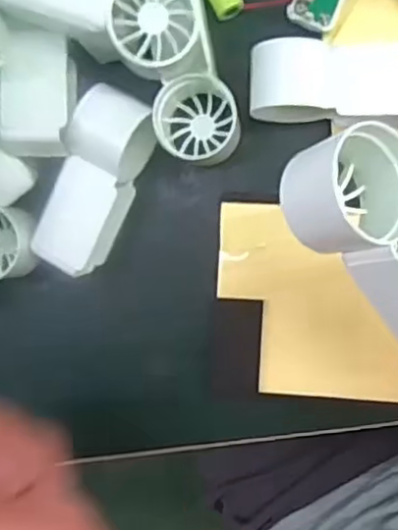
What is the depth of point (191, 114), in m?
0.312
